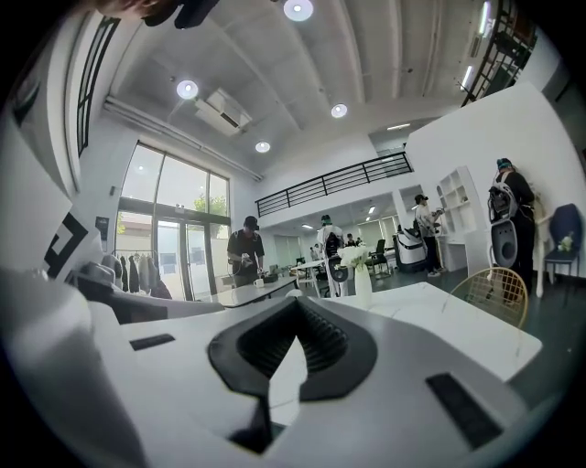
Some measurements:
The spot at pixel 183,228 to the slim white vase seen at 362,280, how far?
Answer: 14.5 ft
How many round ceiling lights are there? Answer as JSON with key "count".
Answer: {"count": 4}
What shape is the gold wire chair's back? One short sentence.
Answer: It is rounded.
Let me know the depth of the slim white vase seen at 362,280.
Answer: 1.9 ft
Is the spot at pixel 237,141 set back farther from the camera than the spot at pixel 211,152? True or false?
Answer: true
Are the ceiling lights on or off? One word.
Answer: On
